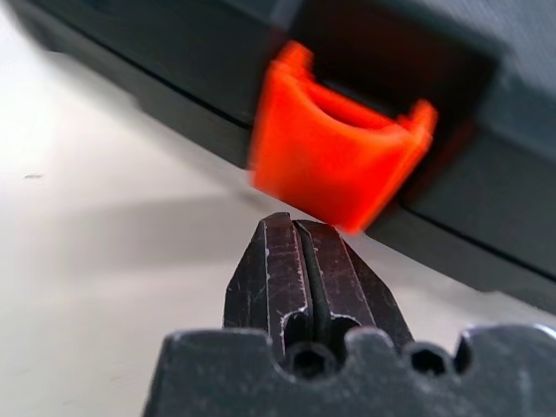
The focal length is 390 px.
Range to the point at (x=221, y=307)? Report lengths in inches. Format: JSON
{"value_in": 4.3}
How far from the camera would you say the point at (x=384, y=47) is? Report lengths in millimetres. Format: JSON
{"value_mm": 73}
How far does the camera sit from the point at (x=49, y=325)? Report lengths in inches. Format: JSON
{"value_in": 4.0}
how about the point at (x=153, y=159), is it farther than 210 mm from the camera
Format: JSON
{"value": false}
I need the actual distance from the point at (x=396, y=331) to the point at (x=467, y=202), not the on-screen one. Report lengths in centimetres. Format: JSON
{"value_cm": 3.3}
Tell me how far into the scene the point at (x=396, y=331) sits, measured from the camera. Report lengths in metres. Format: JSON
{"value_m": 0.063}
